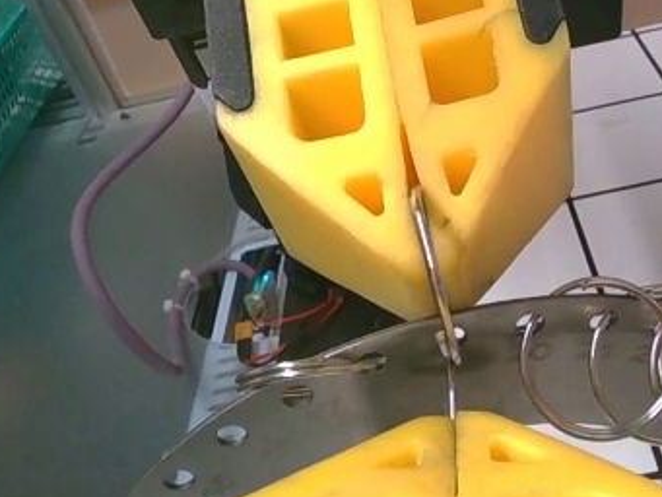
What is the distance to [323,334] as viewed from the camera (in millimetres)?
444

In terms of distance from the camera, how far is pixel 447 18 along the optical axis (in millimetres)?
106

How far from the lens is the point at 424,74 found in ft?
0.342

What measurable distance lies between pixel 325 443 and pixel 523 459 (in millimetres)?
49

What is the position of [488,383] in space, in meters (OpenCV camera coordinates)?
(0.024, 0.020, 0.116)

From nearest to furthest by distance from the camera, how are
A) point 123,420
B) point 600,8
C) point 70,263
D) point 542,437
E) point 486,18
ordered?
point 542,437 → point 486,18 → point 600,8 → point 123,420 → point 70,263

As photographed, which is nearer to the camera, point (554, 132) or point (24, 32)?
point (554, 132)

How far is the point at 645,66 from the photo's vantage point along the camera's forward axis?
56.9 centimetres

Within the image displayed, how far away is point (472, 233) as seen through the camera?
99mm

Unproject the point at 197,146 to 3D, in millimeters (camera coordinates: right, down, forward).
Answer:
(-112, -88, 669)

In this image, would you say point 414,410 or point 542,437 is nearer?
point 542,437

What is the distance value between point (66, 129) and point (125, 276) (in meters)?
0.269

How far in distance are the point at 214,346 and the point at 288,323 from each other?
0.052 meters

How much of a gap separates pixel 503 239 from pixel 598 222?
1.235ft

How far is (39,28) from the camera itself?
707 millimetres

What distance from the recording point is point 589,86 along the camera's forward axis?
22.44 inches

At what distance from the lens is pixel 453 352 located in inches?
4.28
